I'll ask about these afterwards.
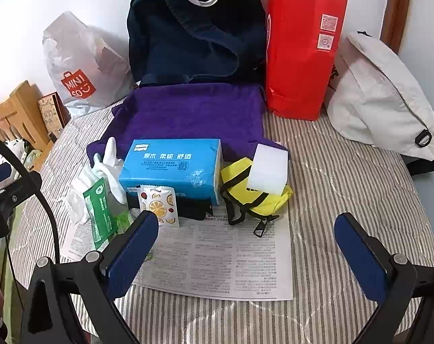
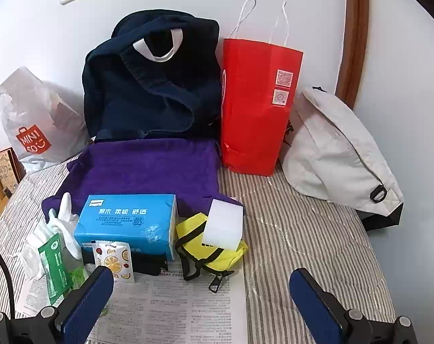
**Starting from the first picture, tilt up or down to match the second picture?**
Up

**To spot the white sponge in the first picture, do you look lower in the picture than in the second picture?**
No

